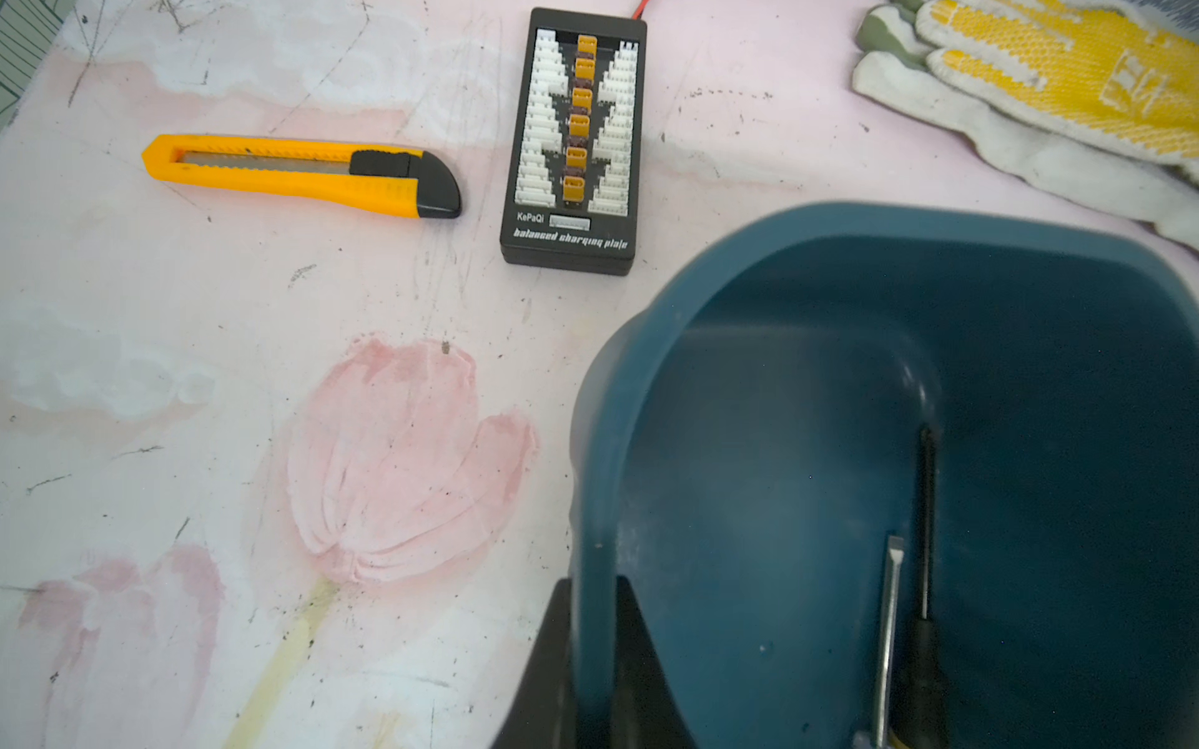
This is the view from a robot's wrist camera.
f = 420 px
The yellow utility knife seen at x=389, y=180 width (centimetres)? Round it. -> Around 3 cm
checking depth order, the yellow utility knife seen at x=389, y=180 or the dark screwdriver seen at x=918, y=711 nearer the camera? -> The dark screwdriver
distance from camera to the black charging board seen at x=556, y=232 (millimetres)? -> Around 207 mm
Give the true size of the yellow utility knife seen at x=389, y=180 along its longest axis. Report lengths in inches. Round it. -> Around 6 in
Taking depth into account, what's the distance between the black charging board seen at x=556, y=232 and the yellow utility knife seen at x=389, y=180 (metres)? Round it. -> Around 0.09 m
